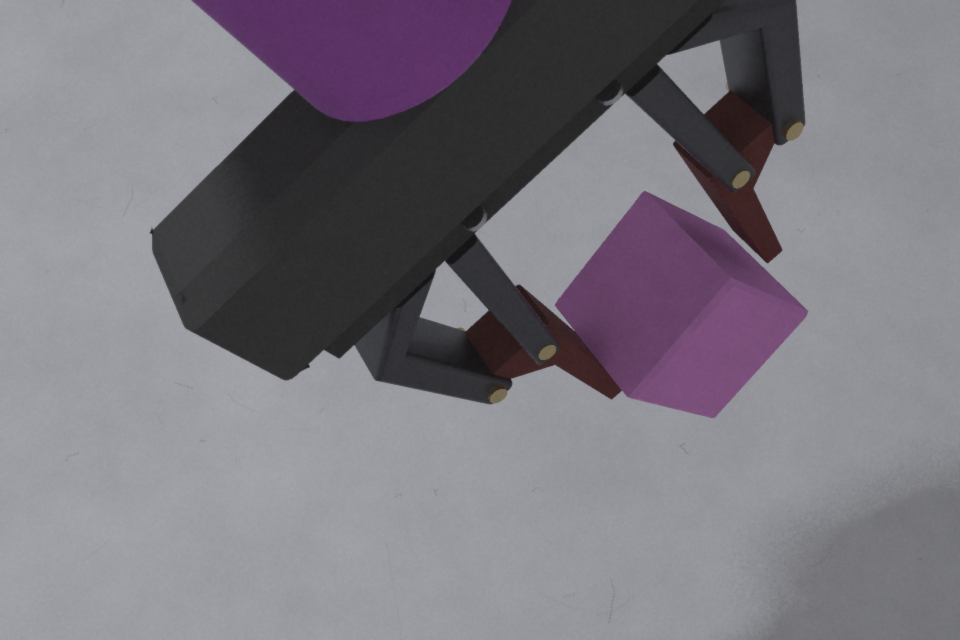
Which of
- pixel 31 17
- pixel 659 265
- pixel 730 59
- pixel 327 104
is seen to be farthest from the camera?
pixel 31 17

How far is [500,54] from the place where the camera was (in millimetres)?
167

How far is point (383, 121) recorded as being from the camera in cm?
16.8

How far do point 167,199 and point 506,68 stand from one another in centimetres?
36.5

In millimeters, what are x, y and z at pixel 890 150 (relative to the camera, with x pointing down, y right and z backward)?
(-83, 202, -505)

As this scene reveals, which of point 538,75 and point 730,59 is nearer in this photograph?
point 538,75

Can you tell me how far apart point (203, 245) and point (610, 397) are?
12.3 cm

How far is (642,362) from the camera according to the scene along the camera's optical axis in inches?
9.67

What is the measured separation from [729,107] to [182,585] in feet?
0.963

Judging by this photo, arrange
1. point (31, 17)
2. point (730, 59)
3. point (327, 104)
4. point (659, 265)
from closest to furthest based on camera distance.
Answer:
point (327, 104), point (730, 59), point (659, 265), point (31, 17)

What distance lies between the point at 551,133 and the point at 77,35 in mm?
449

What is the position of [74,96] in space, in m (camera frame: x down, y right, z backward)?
(-0.116, -0.210, -0.531)

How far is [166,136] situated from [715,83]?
281mm

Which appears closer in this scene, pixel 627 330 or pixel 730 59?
pixel 730 59

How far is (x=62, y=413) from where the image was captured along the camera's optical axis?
44.6cm

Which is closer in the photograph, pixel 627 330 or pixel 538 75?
pixel 538 75

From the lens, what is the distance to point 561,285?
0.472 meters

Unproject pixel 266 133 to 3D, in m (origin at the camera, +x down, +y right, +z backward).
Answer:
(-0.033, -0.037, -0.179)

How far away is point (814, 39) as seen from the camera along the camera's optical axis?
541 mm

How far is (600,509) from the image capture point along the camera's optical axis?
1.380ft

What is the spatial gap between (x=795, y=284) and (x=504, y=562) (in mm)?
185

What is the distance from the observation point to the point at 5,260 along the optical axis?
48.4 centimetres

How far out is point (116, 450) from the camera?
43.7 cm
